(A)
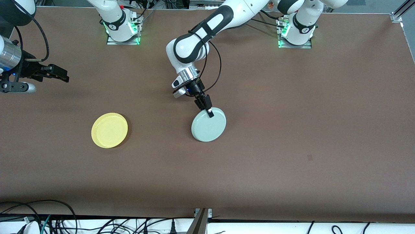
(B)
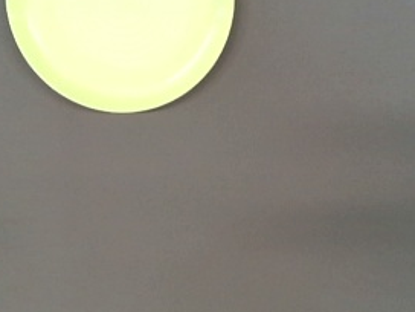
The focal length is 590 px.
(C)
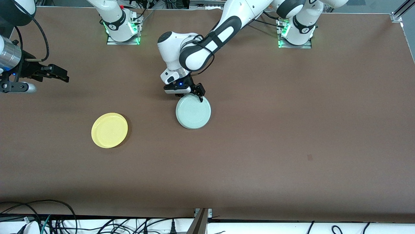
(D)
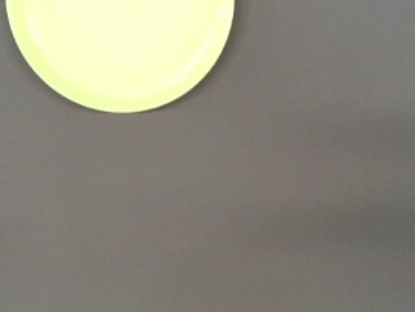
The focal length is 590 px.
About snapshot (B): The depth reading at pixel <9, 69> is 500 millimeters.
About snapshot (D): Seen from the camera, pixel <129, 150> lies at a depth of 521 millimeters.
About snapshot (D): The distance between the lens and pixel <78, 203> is 530 millimeters.
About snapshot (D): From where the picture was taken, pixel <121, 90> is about 503 millimeters away.
